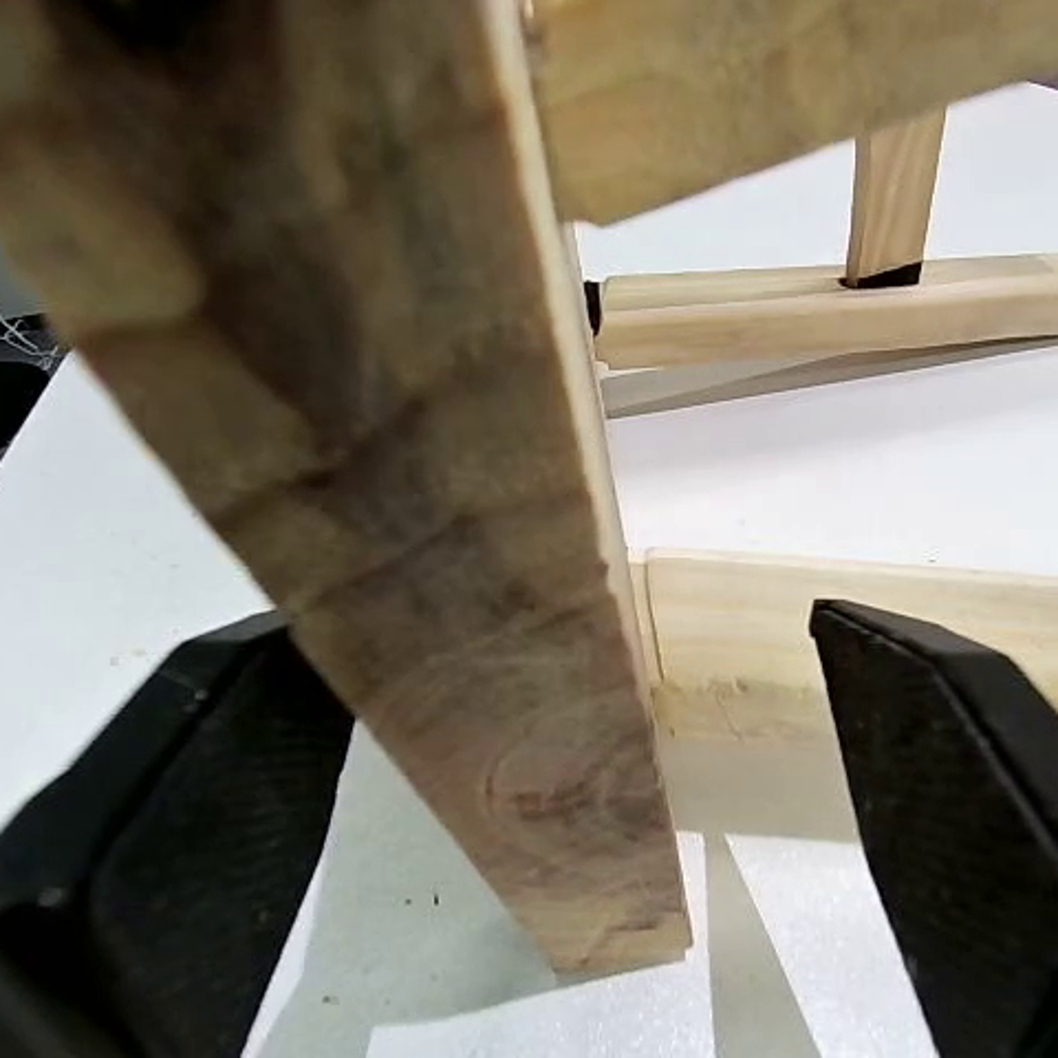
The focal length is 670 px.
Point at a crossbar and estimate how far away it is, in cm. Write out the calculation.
Position in the image: (902, 188)
Opposite edges: (853, 194), (930, 201)
Size in pixels = √((930 − 853)² + (201 − 194)²) = 77 px
Physical size ≈ 2.6 cm
Distance = focal length × physical size ÷ size in pixels = 670 × 2.6 ÷ 77 = 22.6 cm
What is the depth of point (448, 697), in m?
0.065
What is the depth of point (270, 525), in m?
0.053
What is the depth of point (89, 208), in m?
0.038
